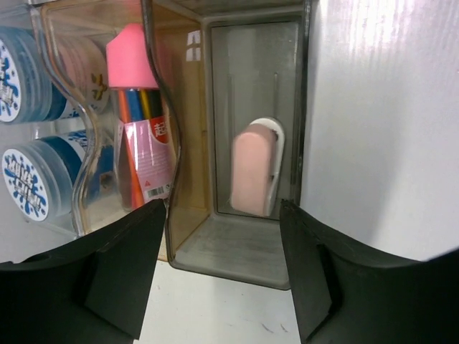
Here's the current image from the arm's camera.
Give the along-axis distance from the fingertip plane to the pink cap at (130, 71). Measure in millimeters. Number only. 84
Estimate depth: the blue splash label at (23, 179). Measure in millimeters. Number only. 208
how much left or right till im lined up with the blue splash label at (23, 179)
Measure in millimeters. left by 149
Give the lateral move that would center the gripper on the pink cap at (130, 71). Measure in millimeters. left by 58
